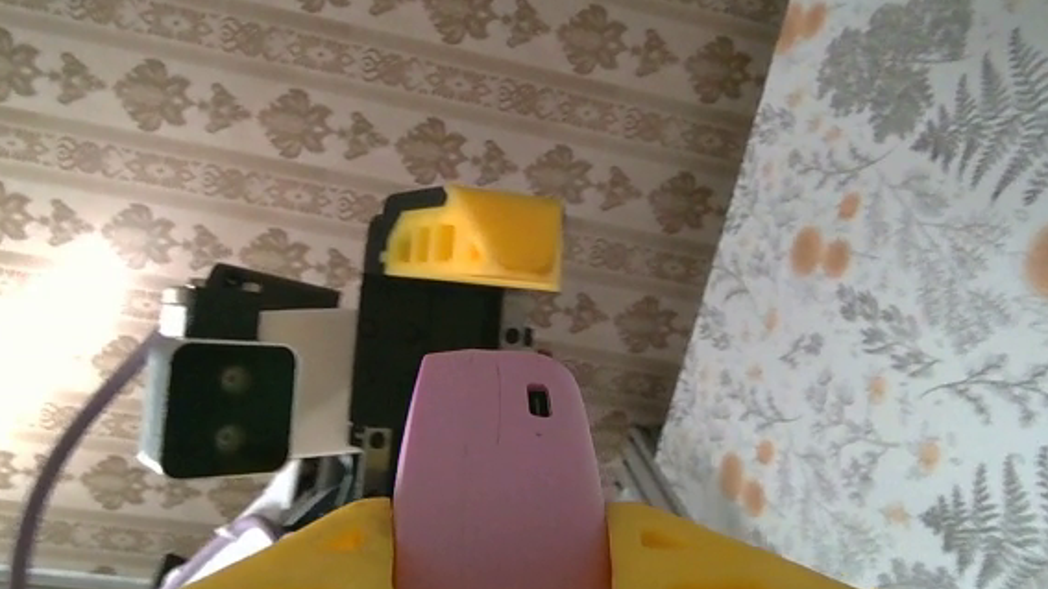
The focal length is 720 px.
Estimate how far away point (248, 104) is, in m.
0.700
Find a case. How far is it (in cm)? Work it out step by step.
Pixel: (496, 525)
Edges: (394, 532), (607, 528)
Size in pixels = √((607 − 394)² + (532 − 528)²) = 213 px
Real size ≈ 2.4 cm
Distance from the camera = focal length × real size ÷ size in pixels = 720 × 2.4 ÷ 213 = 8.1 cm
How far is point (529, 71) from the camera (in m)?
0.722
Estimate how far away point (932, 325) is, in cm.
42.7
